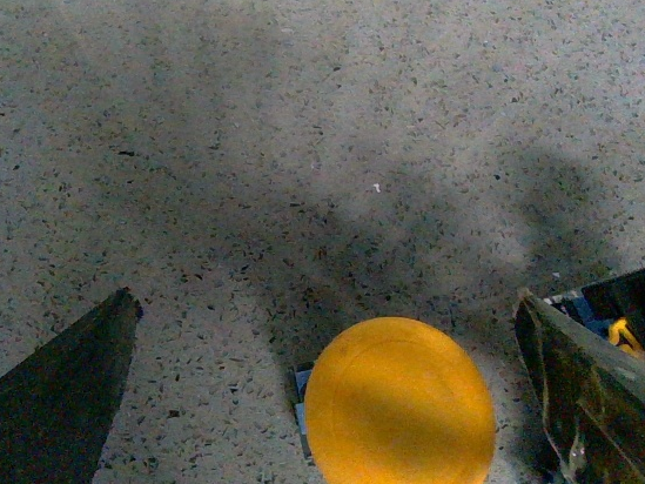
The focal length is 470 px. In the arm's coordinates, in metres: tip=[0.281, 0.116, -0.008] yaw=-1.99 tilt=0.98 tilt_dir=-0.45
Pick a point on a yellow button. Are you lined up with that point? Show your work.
Yellow button: at (400, 402)
Where the gripper would land if it went straight down: (292, 357)
Offset right in the picture ≈ 0.013 m
Offset up in the picture ≈ -0.019 m
Picture right, in the arm's axes = (cos(yaw), sin(yaw)) = (cos(-1.99), sin(-1.99)) = (-0.407, -0.913)
Picture up, in the arm's axes = (-sin(yaw), cos(yaw)) = (0.913, -0.407)
Move = offset right × picture right + offset up × picture up = 0.013 × (-0.407, -0.913) + (-0.019) × (0.913, -0.407) = (-0.023, -0.004) m
Goal = tip + move = (0.281, 0.116) + (-0.023, -0.004) = (0.258, 0.112) m
Distance to move = √((-0.023)² + (-0.004)²) = 0.023 m
Lined up (within 0.02 m)? 0.023 ≥ 0.02, so no
